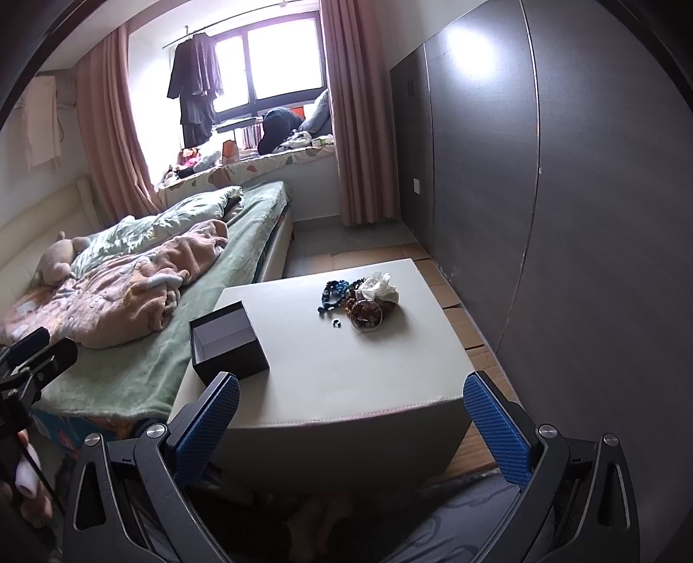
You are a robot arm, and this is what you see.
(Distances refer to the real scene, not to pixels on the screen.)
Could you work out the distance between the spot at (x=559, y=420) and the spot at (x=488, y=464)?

I'd say 224 millimetres.

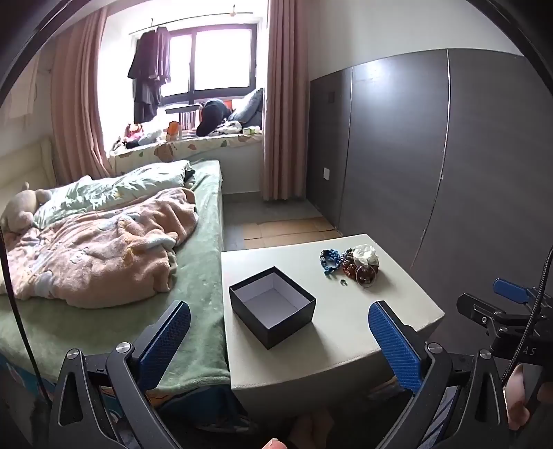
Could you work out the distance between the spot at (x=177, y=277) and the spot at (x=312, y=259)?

I'd say 334 millimetres.

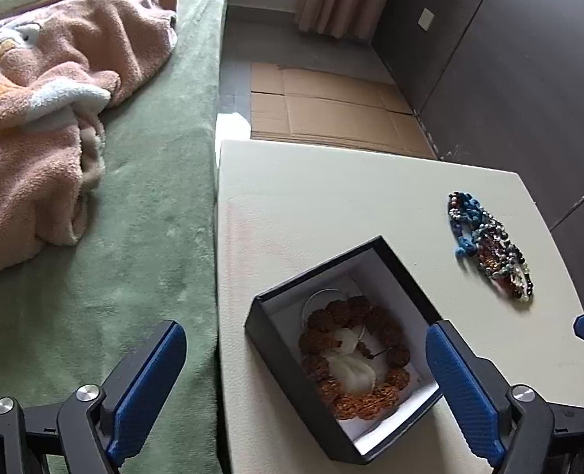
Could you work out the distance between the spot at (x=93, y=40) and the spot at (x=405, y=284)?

I'd say 427 millimetres.

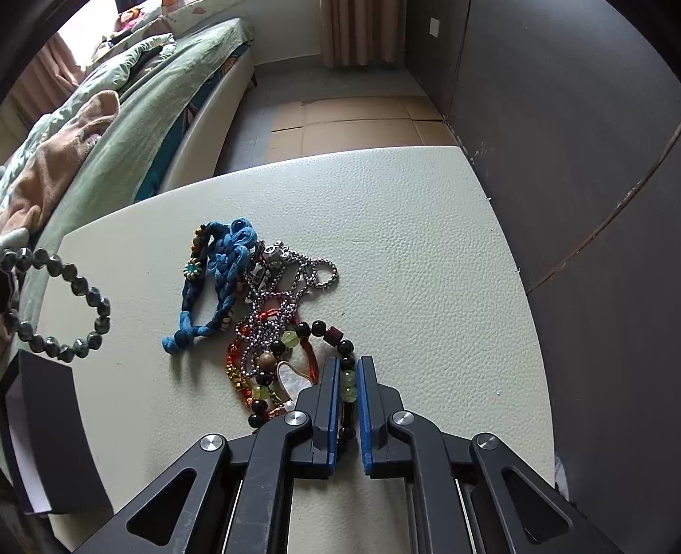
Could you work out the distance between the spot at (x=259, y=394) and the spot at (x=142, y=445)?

I'd say 95 millimetres.

